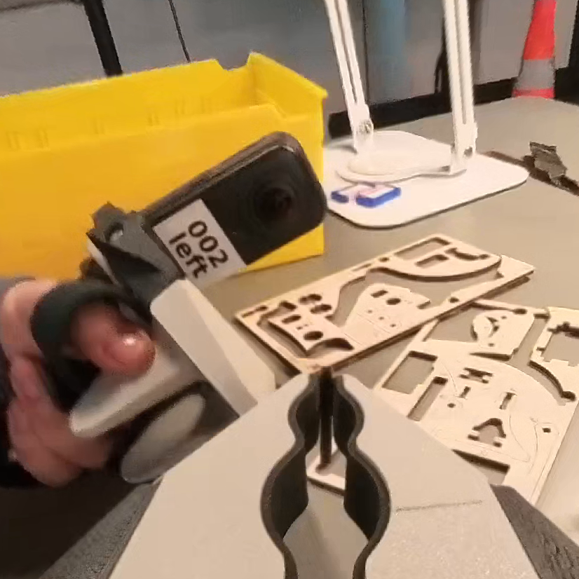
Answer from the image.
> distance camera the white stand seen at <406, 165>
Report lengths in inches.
Close to 21.6 inches.
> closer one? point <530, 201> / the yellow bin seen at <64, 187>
Pretty sure it's the yellow bin seen at <64, 187>.
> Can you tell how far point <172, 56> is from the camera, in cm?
The depth is 276.1 centimetres.
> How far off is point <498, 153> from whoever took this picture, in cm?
That's 57.1 centimetres.
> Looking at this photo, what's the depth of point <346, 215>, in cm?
The camera is 47.4 centimetres from point <346, 215>.
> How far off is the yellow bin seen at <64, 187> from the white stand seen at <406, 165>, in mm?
308 millimetres or so.
